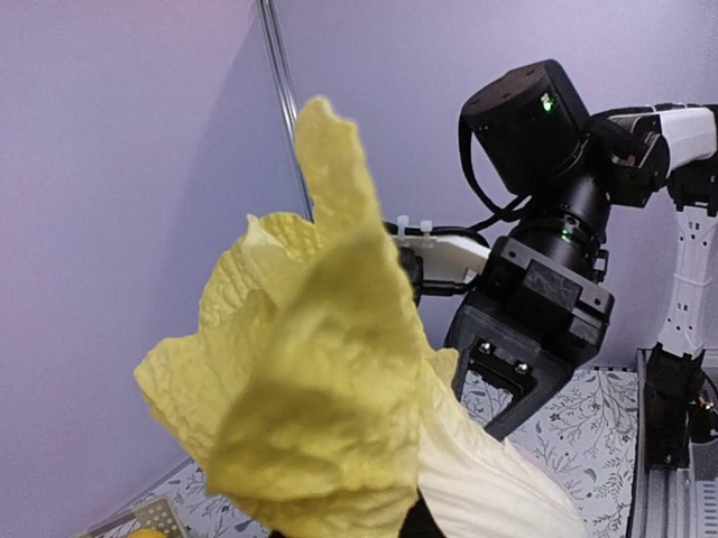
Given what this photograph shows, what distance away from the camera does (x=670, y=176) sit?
1.136 feet

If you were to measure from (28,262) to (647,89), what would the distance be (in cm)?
102.8

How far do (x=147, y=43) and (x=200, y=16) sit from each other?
161 millimetres

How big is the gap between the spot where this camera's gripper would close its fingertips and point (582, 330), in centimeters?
11.3

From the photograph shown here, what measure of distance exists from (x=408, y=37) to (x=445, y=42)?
0.081 metres

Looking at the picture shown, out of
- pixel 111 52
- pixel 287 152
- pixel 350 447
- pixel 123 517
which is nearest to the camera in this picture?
pixel 350 447

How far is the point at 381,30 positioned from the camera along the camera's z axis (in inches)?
27.26

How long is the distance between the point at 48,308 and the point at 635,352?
3.482ft

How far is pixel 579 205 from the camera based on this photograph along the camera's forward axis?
0.646ft

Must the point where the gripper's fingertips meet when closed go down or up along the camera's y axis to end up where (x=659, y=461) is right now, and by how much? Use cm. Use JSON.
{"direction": "down", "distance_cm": 22.1}

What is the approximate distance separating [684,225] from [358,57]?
0.689 m

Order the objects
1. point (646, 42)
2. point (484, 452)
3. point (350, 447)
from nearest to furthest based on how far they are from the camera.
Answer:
point (350, 447) → point (484, 452) → point (646, 42)

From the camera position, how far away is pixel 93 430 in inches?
19.84

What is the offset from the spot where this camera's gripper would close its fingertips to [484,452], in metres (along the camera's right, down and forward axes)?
(0.036, 0.002, 0.002)

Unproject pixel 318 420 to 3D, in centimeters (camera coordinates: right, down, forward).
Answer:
(-0.6, 2.6, 5.9)

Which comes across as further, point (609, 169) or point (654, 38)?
point (654, 38)

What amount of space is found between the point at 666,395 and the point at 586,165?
42.8cm

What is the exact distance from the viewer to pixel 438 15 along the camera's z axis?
2.022 feet

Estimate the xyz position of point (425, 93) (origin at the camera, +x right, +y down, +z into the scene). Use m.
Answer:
(0.139, -0.336, 0.696)

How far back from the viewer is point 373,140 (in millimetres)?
802

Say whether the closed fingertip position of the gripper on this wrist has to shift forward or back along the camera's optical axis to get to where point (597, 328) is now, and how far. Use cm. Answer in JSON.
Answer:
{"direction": "forward", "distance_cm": 5.0}

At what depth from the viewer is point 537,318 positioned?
161 millimetres

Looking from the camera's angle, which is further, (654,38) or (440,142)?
(440,142)

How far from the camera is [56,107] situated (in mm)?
464

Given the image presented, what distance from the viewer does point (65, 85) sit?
471 mm

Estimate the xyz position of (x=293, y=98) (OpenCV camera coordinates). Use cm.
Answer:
(-15.3, -41.1, 88.0)

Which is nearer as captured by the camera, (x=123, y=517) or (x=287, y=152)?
(x=123, y=517)
